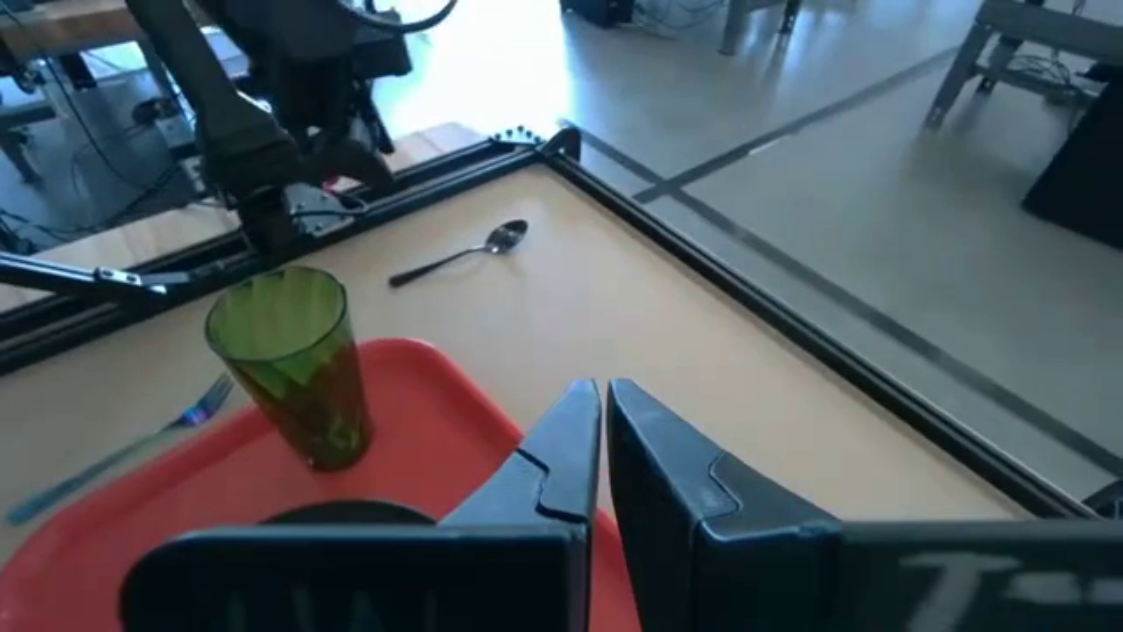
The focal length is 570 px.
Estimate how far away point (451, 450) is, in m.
0.507
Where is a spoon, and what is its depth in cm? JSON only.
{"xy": [504, 237], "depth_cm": 72.9}
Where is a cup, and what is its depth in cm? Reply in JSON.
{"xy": [278, 323], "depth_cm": 44.2}
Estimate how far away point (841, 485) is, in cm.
49.1
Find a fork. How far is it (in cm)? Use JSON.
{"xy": [197, 415], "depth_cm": 53.2}
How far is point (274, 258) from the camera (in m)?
0.688
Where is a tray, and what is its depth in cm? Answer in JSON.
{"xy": [232, 476], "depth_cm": 48.7}
